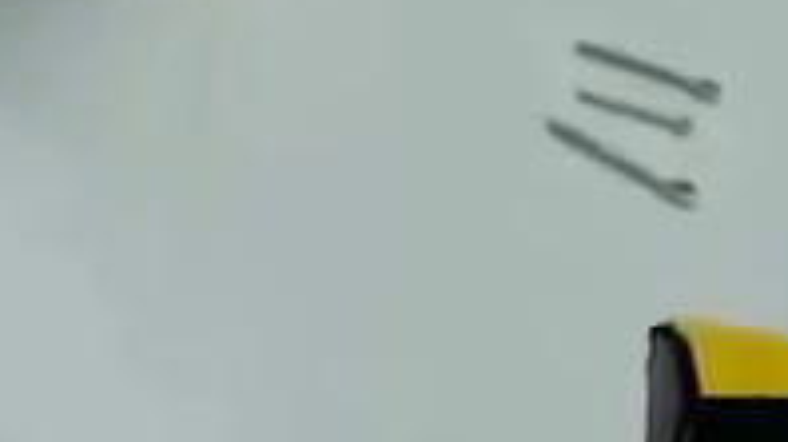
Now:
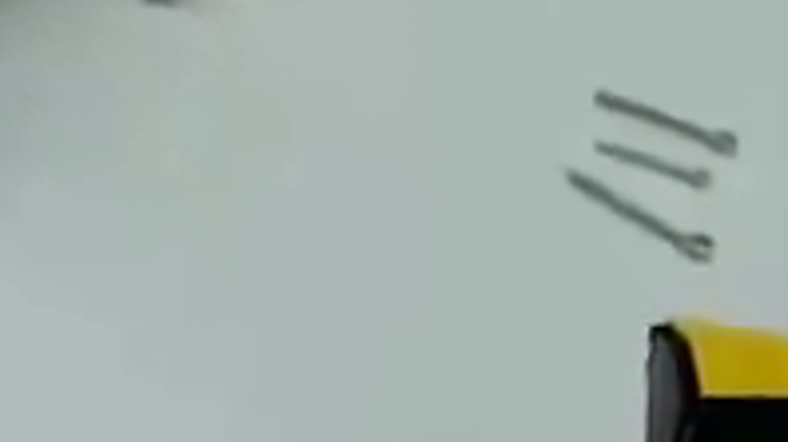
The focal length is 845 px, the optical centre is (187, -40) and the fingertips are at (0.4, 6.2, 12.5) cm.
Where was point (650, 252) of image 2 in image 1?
[631, 201]
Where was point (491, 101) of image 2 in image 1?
[470, 54]
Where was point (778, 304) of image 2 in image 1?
[769, 280]
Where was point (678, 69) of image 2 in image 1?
[658, 21]
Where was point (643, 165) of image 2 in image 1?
[624, 114]
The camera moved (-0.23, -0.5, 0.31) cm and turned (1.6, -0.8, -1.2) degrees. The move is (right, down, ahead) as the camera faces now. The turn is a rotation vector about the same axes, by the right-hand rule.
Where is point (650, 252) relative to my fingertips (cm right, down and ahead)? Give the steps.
Match in image 1: (631, 201)
Lens distortion: too large to triangulate
Depth by eye: about 20.2 cm
Right of the camera: about 13.0 cm
Down from the camera: about 8.2 cm
From the fingertips = (right, down, depth) - fingertips = (13.0, 8.2, 20.2) - (0.4, 6.2, 12.5) = (12.6, 2.0, 7.7) cm
Would closing now pinch that exact spot? no
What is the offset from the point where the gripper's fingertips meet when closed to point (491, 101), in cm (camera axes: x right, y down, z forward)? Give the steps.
Match in image 1: (470, 54)
Lens distortion: too large to triangulate
Depth by eye: about 27.0 cm
Right of the camera: about 10.3 cm
Down from the camera: about 4.7 cm
From the fingertips = (right, down, depth) - fingertips = (10.3, 4.7, 27.0) - (0.4, 6.2, 12.5) = (9.9, -1.5, 14.5) cm
Would closing now pinch that exact spot? no
